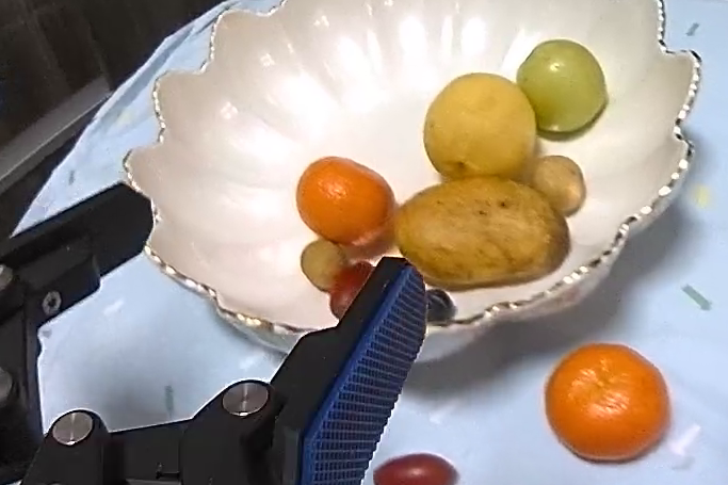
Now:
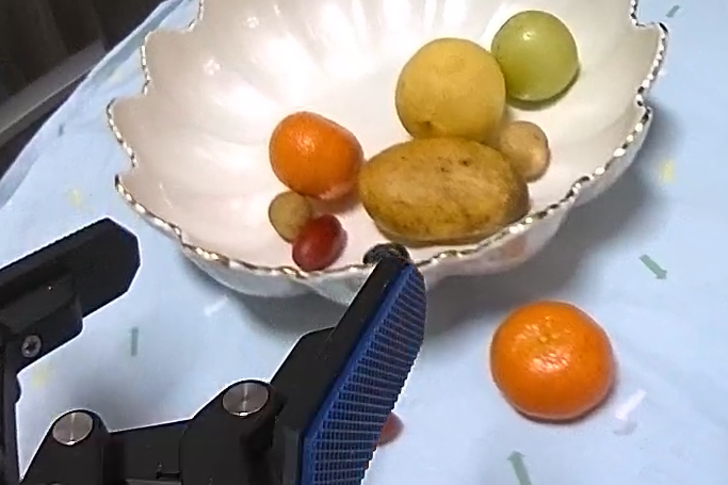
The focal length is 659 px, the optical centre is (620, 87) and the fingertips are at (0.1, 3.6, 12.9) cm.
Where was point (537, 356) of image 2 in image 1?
[596, 401]
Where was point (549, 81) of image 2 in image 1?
[578, 111]
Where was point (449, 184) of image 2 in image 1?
[489, 228]
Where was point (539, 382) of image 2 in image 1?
[599, 426]
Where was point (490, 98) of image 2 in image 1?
[523, 134]
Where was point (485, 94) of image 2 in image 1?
[518, 130]
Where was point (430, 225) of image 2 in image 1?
[471, 270]
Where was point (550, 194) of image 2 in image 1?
[595, 234]
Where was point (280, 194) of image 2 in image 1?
[312, 243]
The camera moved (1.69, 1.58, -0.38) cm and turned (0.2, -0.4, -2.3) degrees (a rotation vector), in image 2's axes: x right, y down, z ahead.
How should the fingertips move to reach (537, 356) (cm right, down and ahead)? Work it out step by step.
In image 1: (596, 401)
Lens distortion: significant, but it mostly cancels in the depth
Without the rotation = (596, 401) rotated by (-0.2, 0.4, 2.3) degrees = (588, 403)
Shift in x = 588 - 537 = 51 px
Pixels from centre = 588 - 620 = -32 px
Depth = (focal length · move right - pixels from centre · move ahead) / shift = (659 · 1.69 - (-32) · (-0.38)) / 51 = (1113.71 - 12.16) / 51 = 1101.55 / 51 = 21.6 cm
Right of the camera ≈ -2.9 cm
Down from the camera ≈ 9.4 cm
From the fingertips = (right, down, depth) - fingertips = (-2.9, 9.4, 21.6) - (0.1, 3.6, 12.9) = (-3.0, 5.8, 8.7) cm
Is that point where the fingertips would close? no
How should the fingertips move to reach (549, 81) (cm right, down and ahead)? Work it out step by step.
In image 1: (578, 111)
Lens distortion: small
Without the rotation = (578, 111) rotated by (-0.2, 0.4, 2.3) degrees = (582, 112)
Shift in x = 582 - 549 = 33 px
Pixels from centre = 582 - 620 = -38 px
Depth = (focal length · move right - pixels from centre · move ahead) / shift = (659 · 1.69 - (-38) · (-0.38)) / 33 = (1113.71 - 14.44) / 33 = 1099.27 / 33 = 33.3 cm
Right of the camera = (x - centre x) · depth / focal length = (549 - 620) · 33.3 / 659 = -3.6 cm
Down from the camera = (y - centre y) · depth / focal length = (81 - 87) · 33.3 / 659 = -0.3 cm
From the fingertips = (right, down, depth) - fingertips = (-3.6, -0.3, 33.3) - (0.1, 3.6, 12.9) = (-3.7, -3.9, 20.4) cm
Is that point where the fingertips would close? no
